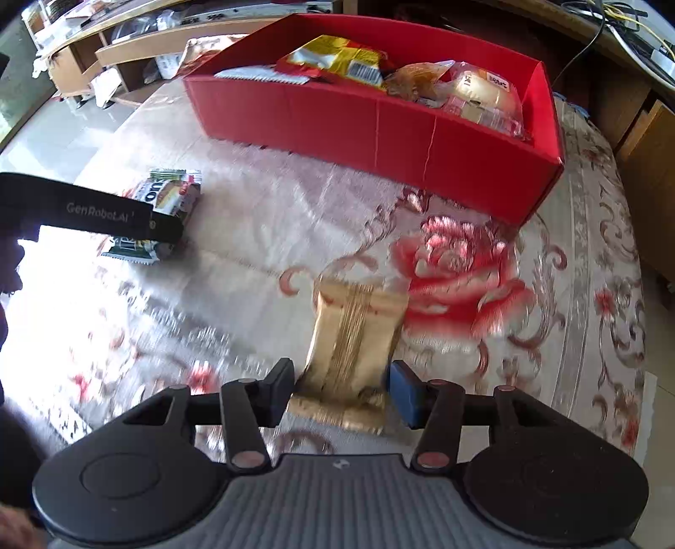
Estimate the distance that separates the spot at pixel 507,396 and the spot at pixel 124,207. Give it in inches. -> 6.5
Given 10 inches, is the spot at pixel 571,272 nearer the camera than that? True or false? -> true
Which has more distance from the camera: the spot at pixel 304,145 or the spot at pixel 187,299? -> spot at pixel 304,145
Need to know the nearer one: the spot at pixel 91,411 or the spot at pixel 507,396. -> spot at pixel 507,396
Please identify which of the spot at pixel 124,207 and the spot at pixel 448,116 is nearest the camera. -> spot at pixel 124,207
